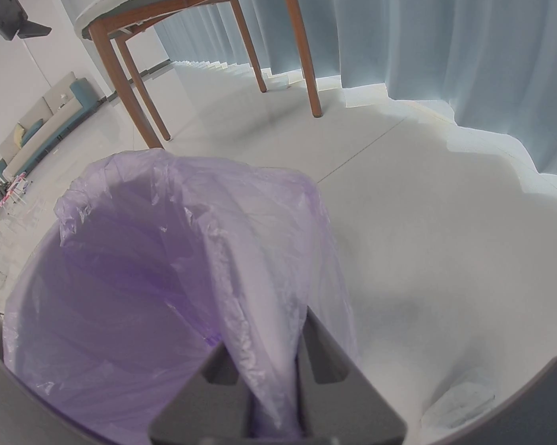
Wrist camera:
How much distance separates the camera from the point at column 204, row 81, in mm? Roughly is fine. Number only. 1078
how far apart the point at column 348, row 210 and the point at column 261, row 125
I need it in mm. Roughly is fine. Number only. 390
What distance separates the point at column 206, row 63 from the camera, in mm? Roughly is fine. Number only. 1425
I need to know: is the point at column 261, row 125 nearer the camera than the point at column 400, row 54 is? Nope.
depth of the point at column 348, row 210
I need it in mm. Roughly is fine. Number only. 346
